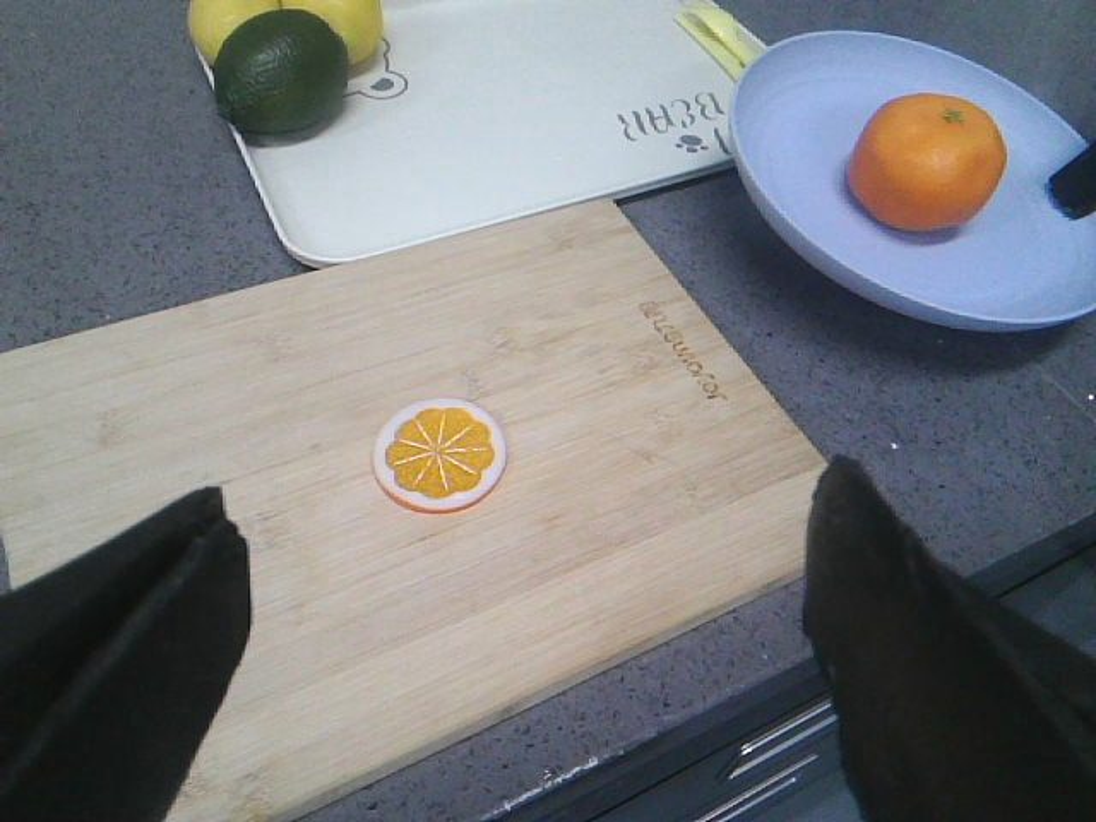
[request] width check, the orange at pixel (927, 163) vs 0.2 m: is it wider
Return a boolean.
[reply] false
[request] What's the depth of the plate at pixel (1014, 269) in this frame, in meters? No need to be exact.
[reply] I'd say 0.46 m.
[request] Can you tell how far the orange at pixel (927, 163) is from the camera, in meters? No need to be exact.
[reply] I'd estimate 0.43 m.
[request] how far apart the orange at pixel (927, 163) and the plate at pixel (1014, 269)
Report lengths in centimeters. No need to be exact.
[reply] Close to 8 cm.
